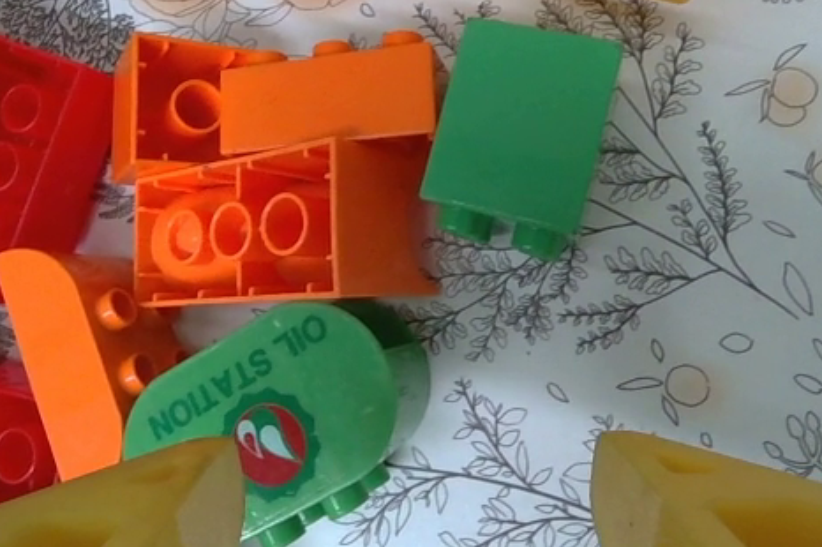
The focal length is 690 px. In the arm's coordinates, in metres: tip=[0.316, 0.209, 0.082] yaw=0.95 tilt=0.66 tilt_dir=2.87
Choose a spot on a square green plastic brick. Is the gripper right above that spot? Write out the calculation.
Square green plastic brick: at (515, 152)
Spot straight below the gripper: (490, 409)
Gap right in the picture ≈ 0.011 m
Gap up in the picture ≈ 0.051 m
Picture right, in the arm's axes = (cos(yaw), sin(yaw)) = (cos(0.95), sin(0.95)) = (0.582, 0.813)
Picture up, in the arm's axes = (-sin(yaw), cos(yaw)) = (-0.813, 0.582)
Move = gap right · picture right + gap up · picture up = 0.011 · (0.582, 0.813) + 0.051 · (-0.813, 0.582) = (-0.035, 0.039) m
Target = tip + move = (0.316, 0.209) + (-0.035, 0.039) = (0.281, 0.248) m
Distance to move = √((-0.035)² + 0.039²) = 0.052 m
Lined up (within 0.02 m)? 0.052 ≥ 0.02, so no
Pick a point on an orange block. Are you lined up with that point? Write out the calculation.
Orange block: at (307, 221)
Spot straight below the gripper: (490, 409)
Gap right in the picture ≈ -0.030 m
Gap up in the picture ≈ 0.040 m
Picture right, in the arm's axes = (cos(yaw), sin(yaw)) = (cos(0.95), sin(0.95)) = (0.582, 0.813)
Picture up, in the arm's axes = (-sin(yaw), cos(yaw)) = (-0.813, 0.582)
Move = gap right · picture right + gap up · picture up = -0.030 · (0.582, 0.813) + 0.040 · (-0.813, 0.582) = (-0.050, -0.001) m
Target = tip + move = (0.316, 0.209) + (-0.050, -0.001) = (0.266, 0.208) m
Distance to move = √((-0.050)² + (-0.001)²) = 0.050 m
Lined up (within 0.02 m)? 0.050 ≥ 0.02, so no
